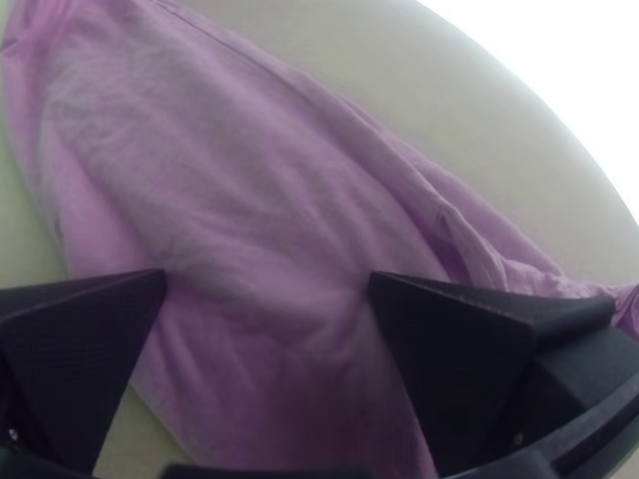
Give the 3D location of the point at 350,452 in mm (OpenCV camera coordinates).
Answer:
(12, 67, 87)

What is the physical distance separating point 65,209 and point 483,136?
0.201m

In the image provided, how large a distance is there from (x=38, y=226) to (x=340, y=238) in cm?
11.0

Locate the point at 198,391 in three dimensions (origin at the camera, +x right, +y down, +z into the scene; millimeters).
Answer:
(-33, 45, 83)

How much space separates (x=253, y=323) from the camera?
9.4 centimetres

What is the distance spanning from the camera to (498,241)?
0.424 feet

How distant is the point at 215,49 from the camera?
0.437ft

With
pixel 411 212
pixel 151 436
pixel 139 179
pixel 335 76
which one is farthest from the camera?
pixel 335 76

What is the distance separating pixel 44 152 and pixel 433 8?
29.6cm

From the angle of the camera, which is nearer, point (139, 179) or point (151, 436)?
point (151, 436)

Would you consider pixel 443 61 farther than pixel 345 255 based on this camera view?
Yes

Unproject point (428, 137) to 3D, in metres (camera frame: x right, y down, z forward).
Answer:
(0.055, -0.048, 0.152)

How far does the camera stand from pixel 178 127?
11.1 centimetres

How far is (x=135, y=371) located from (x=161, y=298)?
24mm

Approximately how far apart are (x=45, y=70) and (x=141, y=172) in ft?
0.316

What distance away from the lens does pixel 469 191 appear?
13.7cm

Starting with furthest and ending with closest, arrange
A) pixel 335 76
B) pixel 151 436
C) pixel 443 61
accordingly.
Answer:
pixel 443 61 → pixel 335 76 → pixel 151 436

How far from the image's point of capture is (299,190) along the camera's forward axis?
0.362 ft

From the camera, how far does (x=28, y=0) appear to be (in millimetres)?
109

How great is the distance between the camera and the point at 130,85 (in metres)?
0.113

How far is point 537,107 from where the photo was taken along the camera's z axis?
0.197 meters

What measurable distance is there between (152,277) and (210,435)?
50mm

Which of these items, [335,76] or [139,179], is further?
[335,76]
